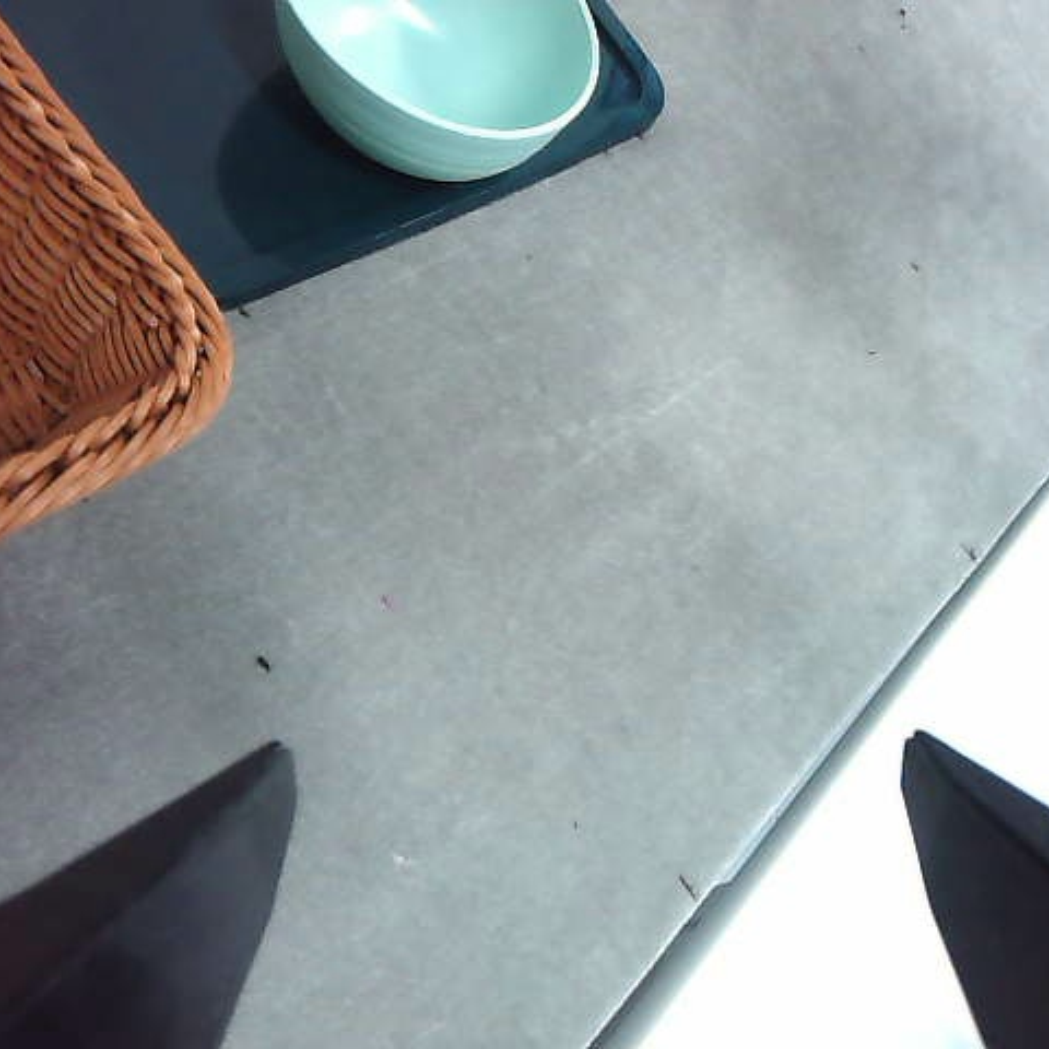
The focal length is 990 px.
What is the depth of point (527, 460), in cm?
37.1
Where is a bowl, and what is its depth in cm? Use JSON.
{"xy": [446, 88], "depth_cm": 40.8}
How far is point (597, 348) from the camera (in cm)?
40.6
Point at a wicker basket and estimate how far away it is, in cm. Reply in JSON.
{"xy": [57, 348], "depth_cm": 28.8}
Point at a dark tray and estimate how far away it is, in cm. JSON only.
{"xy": [180, 86], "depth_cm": 35.7}
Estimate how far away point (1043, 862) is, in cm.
8.8
